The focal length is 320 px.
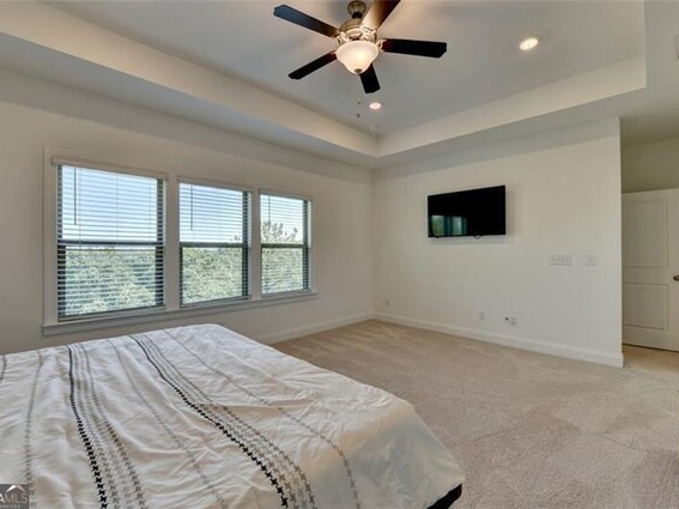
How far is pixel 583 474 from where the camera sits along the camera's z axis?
182 centimetres

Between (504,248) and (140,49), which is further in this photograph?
(504,248)

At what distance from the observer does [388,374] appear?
10.8 feet

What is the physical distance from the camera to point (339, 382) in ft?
4.61

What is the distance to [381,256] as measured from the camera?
5.77 metres

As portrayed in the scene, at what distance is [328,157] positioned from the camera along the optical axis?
4968 millimetres

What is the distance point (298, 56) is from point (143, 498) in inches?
124

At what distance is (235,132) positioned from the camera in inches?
156

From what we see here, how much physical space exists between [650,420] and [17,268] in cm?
506

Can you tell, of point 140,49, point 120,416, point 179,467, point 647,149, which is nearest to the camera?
point 179,467

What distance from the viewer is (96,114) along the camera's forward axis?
3.04 m

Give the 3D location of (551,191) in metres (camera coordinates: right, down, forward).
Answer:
(2.57, -0.77, 3.94)

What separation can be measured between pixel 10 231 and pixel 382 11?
3309 millimetres

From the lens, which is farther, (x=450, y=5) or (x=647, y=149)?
(x=647, y=149)

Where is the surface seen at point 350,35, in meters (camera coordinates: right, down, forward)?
(0.07, -1.50, 2.22)

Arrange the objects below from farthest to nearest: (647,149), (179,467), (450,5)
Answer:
(647,149) → (450,5) → (179,467)

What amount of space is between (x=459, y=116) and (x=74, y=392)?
4394mm

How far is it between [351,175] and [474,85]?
2.46 meters

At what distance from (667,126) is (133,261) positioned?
605 centimetres

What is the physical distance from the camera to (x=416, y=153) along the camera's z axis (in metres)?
4.78

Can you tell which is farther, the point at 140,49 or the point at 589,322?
the point at 589,322

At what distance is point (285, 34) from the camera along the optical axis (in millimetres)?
2572

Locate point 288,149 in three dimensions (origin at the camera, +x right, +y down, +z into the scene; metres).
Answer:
(-0.72, -1.48, 4.54)
